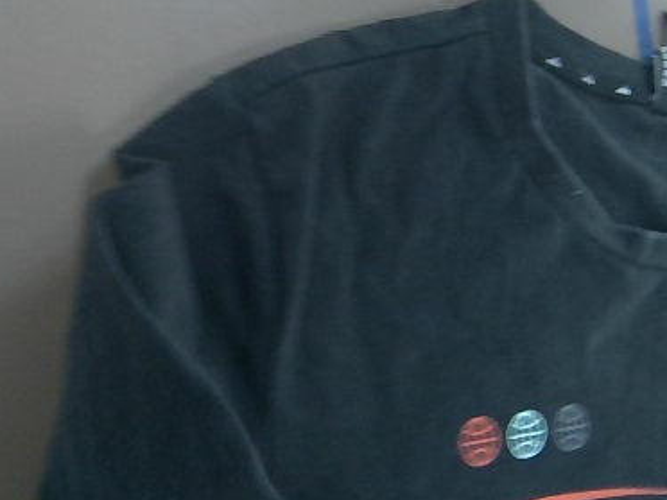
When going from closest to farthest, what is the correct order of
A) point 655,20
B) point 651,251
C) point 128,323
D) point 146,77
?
point 128,323, point 146,77, point 651,251, point 655,20

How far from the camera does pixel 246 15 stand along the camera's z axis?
29.5cm

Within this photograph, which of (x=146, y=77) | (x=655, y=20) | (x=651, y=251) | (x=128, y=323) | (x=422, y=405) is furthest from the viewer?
(x=655, y=20)

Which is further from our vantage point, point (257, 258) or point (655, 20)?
point (655, 20)

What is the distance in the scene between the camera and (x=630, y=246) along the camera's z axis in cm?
37.2

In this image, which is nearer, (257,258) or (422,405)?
(257,258)

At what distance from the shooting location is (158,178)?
0.259 meters

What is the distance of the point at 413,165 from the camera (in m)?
0.321

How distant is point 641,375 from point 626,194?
0.255 ft

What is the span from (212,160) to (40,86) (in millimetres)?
61

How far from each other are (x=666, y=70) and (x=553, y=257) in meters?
0.115

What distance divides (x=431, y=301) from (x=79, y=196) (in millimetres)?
137

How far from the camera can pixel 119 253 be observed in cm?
25.0

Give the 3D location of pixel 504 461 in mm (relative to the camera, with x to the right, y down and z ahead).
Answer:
(64, 80, 333)

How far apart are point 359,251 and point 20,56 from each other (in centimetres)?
13.5

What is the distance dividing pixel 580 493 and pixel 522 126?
14.8 centimetres

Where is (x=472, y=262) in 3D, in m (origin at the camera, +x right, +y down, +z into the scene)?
(0.053, 0.005, 0.332)

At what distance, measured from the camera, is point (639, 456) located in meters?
0.368

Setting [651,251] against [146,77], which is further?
[651,251]

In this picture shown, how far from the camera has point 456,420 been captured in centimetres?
32.1

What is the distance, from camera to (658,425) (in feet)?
1.232

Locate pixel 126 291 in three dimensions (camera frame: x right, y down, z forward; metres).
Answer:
(-0.061, 0.012, 0.242)

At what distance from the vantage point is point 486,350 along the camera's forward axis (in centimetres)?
33.2
